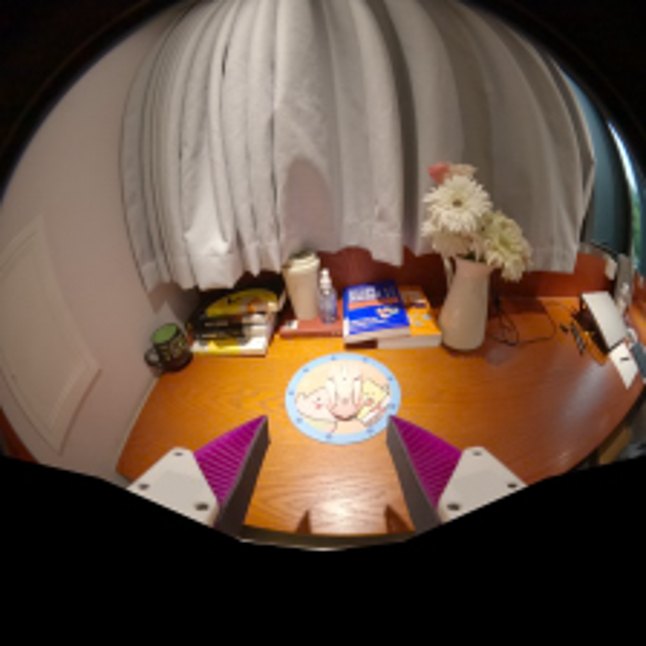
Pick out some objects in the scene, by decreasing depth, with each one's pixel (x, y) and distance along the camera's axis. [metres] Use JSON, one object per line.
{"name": "red book", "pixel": [289, 327], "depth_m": 0.625}
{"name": "black book", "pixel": [206, 330], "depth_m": 0.610}
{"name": "blue and orange book", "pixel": [370, 310], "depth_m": 0.591}
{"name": "clear pump bottle", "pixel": [327, 292], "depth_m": 0.564}
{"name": "beige tumbler", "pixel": [301, 272], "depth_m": 0.548}
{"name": "black cable", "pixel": [509, 330], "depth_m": 0.542}
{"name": "green mug", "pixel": [171, 350], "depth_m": 0.525}
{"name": "white vase", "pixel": [462, 315], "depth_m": 0.482}
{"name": "round blue placemat", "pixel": [344, 396], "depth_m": 0.435}
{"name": "pink flower", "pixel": [442, 168], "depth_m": 0.347}
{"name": "white flower", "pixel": [503, 243], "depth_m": 0.342}
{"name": "white flower", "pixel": [457, 206], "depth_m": 0.334}

